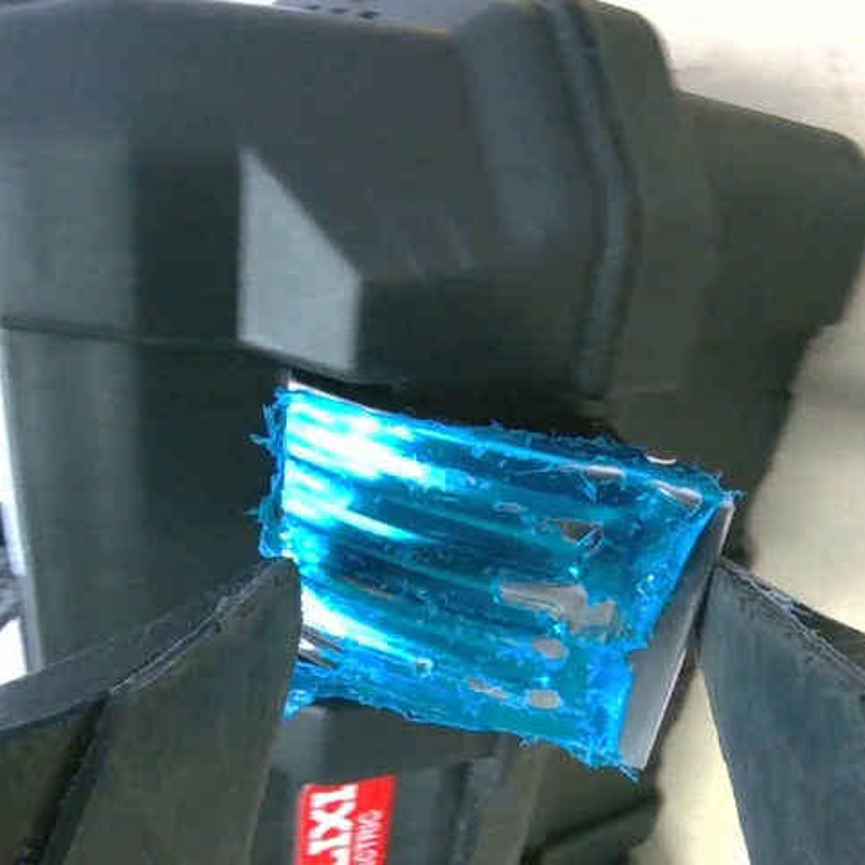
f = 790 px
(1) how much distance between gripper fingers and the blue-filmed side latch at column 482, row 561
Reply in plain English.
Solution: From the fingertips, the distance to the blue-filmed side latch at column 482, row 561 comes to 1.5 cm.
